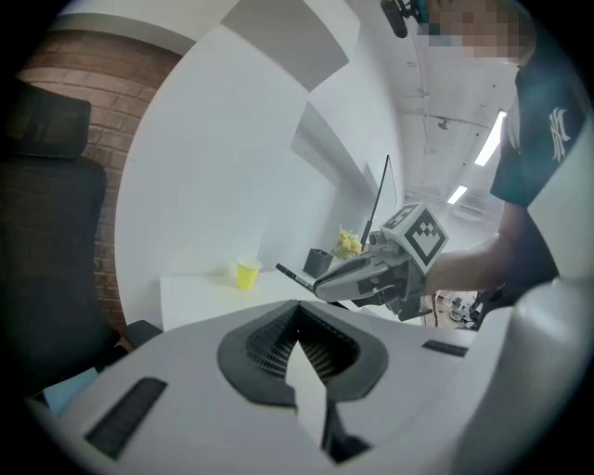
Question: How far off is pixel [279, 153] from whoever took this picture, in mm?
Answer: 422 mm.

Question: How far off is pixel [297, 191] from whoever took this picture, in mm?
Answer: 775 mm.

Question: How far off is pixel [412, 245] from whoever took this picture, in mm?
Answer: 133 mm.

Question: How far off is pixel [358, 317] from whoever took this picture, in mm?
Answer: 75 mm.

